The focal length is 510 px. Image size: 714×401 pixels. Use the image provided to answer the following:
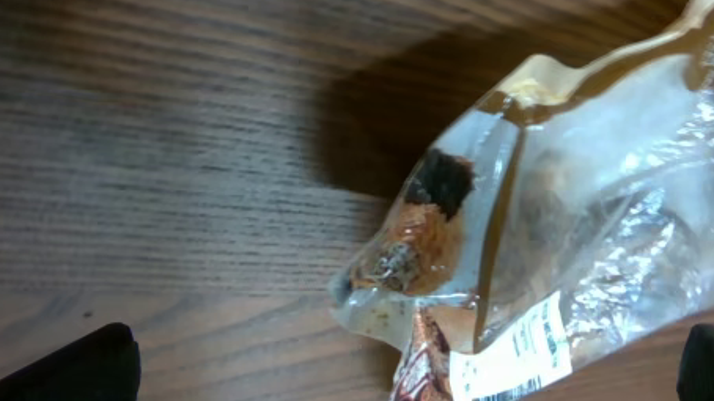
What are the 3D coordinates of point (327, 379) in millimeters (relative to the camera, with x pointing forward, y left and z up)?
(186, 10, -63)

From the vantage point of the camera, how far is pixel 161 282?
0.464 feet

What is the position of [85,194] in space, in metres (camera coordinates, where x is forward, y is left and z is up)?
(0.120, 0.061, 0.002)

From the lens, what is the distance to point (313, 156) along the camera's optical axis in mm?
126

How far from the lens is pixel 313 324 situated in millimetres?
166

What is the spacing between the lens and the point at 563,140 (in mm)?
112

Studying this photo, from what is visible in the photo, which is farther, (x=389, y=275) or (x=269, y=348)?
(x=269, y=348)

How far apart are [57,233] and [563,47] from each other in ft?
0.42

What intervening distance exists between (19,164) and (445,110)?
95 millimetres

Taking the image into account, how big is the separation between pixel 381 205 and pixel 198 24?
6.5 cm

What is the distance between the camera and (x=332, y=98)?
11.8 centimetres

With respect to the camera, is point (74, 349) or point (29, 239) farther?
point (29, 239)

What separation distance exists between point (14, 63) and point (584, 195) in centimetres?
12.5

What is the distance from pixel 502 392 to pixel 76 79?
13.1cm

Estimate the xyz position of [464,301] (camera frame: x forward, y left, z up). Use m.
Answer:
(0.120, -0.026, -0.024)

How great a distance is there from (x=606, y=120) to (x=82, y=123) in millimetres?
115

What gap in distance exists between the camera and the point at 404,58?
0.12m

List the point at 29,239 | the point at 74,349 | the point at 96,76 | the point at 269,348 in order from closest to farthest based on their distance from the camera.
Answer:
the point at 74,349
the point at 96,76
the point at 29,239
the point at 269,348

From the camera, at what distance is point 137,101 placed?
0.359ft

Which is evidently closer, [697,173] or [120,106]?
[120,106]

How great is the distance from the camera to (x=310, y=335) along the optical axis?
0.17m

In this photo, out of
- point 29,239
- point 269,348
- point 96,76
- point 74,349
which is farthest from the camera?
point 269,348

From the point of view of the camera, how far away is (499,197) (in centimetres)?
11.2
